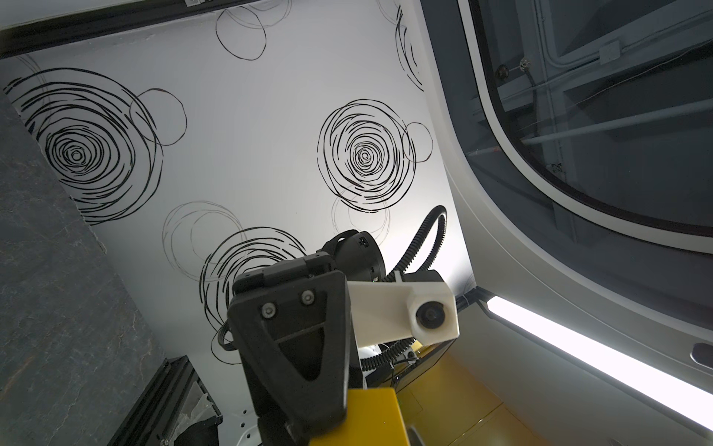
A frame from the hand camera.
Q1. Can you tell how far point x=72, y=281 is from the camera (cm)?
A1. Around 41.7 centimeters.

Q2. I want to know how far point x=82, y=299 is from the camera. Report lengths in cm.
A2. Around 42.1 centimeters.

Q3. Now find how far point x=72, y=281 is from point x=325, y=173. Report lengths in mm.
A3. Around 495 millimeters.

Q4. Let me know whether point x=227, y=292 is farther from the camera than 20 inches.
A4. Yes.

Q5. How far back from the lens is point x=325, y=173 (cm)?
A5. Around 62.8 centimeters.

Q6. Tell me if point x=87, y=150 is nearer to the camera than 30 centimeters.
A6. No.

